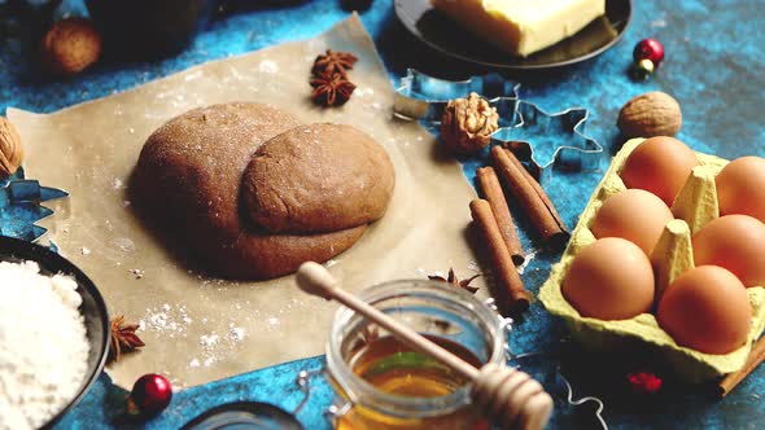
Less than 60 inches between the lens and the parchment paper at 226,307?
yes
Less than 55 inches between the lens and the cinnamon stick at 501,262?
yes
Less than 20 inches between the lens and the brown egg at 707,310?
no
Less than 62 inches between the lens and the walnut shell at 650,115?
yes
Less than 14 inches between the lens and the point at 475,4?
no
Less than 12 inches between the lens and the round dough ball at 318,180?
no
